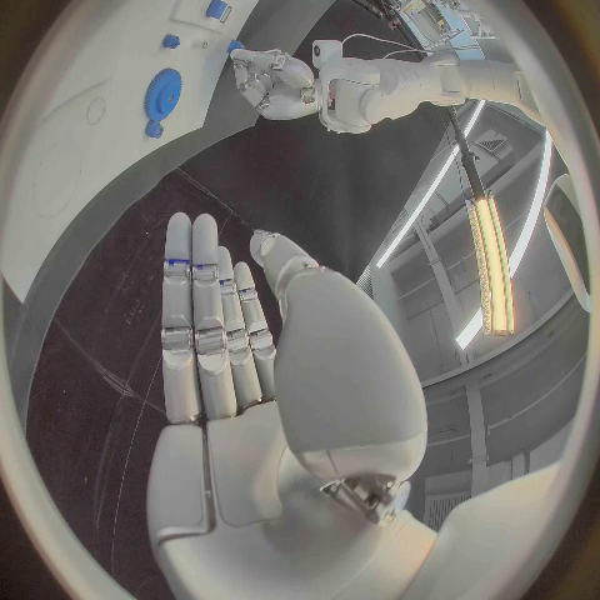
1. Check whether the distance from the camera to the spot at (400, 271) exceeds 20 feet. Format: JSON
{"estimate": false}
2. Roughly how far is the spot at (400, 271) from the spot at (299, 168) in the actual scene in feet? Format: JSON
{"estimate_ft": 9.2}
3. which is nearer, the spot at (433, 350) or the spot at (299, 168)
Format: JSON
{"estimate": "spot at (299, 168)"}
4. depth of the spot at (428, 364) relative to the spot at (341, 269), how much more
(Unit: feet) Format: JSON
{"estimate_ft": 2.3}
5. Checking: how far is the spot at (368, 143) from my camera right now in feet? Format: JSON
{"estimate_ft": 2.4}
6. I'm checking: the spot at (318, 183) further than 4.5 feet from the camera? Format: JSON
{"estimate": false}
